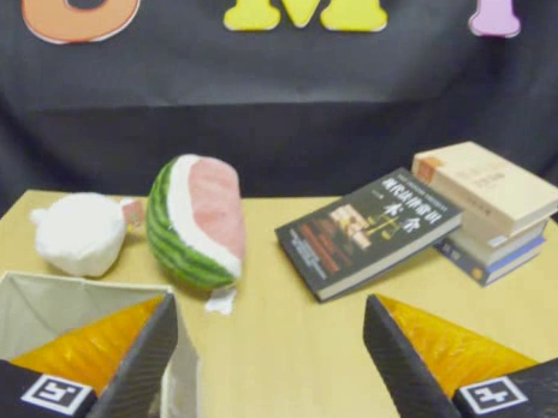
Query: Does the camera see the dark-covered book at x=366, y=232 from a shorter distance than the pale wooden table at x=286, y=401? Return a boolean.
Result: false
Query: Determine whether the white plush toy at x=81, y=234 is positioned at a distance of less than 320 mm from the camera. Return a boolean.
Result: false
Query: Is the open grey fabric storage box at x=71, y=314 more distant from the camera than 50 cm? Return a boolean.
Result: false
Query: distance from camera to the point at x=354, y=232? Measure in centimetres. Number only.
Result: 60.3
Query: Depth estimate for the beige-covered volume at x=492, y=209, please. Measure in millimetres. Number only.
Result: 551
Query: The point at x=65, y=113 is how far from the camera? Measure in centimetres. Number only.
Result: 75.0
